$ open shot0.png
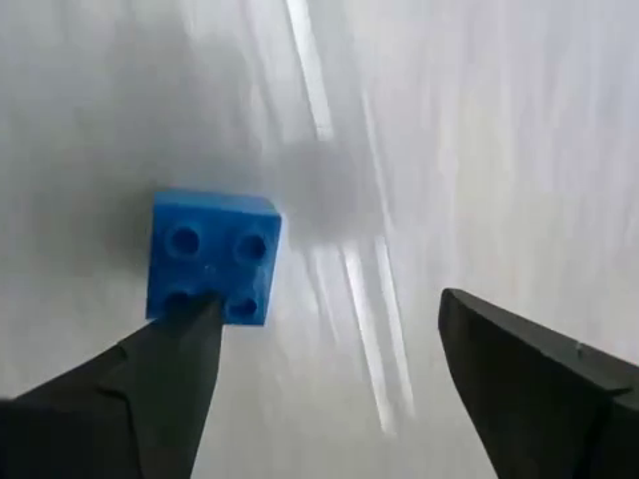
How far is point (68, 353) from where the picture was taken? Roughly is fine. about 0.12 m
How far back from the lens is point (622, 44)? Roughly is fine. about 0.15 m
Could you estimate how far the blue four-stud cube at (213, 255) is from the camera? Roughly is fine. about 0.11 m
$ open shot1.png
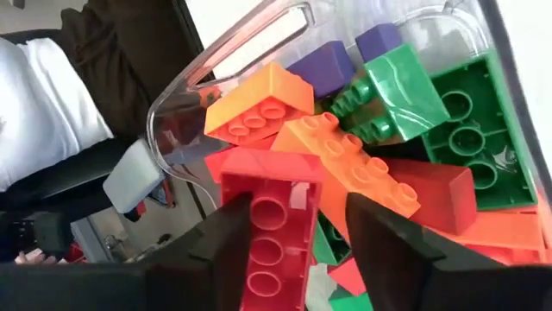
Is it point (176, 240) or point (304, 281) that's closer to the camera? point (176, 240)
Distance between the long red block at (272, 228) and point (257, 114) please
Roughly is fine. about 0.08 m
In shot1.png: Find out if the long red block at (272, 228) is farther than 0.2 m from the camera no
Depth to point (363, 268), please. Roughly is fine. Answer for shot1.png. about 0.10 m
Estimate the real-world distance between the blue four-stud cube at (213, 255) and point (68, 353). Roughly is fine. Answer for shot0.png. about 0.06 m
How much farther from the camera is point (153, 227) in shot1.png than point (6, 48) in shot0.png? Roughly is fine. 2.03 m
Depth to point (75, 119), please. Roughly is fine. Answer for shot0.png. about 0.11 m
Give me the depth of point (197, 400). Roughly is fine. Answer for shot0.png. about 0.09 m
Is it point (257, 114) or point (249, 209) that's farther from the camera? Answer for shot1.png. point (257, 114)
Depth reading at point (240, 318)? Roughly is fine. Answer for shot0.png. about 0.11 m
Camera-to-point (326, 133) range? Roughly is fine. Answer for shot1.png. about 0.13 m
